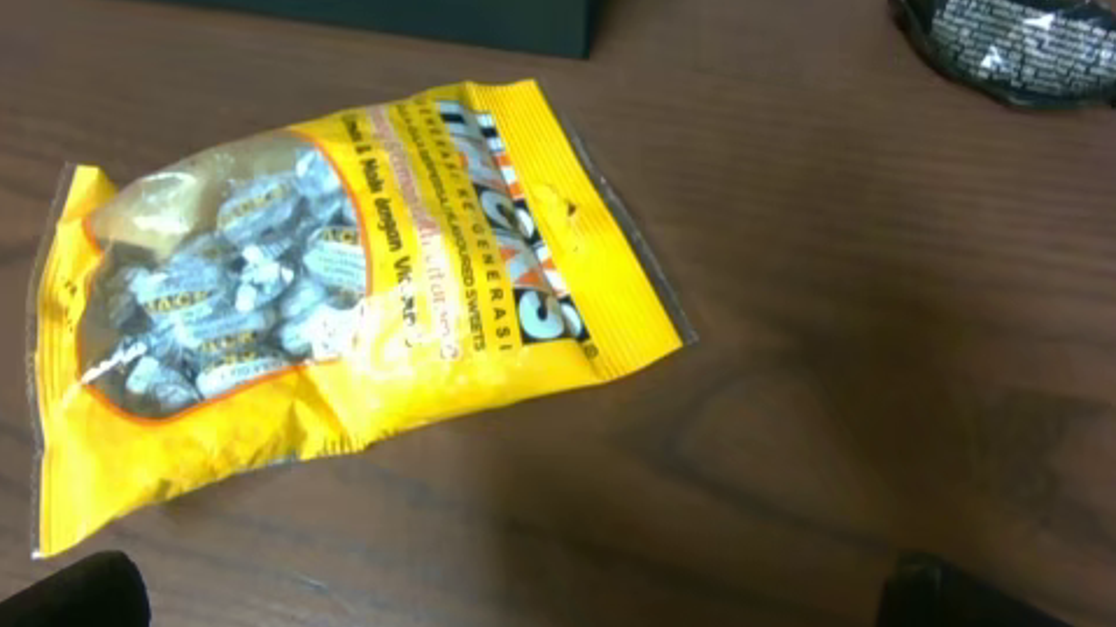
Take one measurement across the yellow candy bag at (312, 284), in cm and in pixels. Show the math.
Physical span ≈ 8.9 cm
Opposite edges: (265, 132), (363, 446)
Span in the image = √((363 − 265)² + (446 − 132)²) = 329 px
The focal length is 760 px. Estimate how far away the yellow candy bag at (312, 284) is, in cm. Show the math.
Distance from the camera = focal length × physical span ÷ span in the image = 760 × 8.9 ÷ 329 = 20.6 cm
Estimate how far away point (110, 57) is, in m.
0.269
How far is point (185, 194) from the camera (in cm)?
19.7
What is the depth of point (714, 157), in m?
0.238
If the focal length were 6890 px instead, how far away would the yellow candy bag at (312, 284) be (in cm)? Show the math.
Distance from the camera = focal length × physical span ÷ span in the image = 6890 × 8.9 ÷ 329 = 186.4 cm
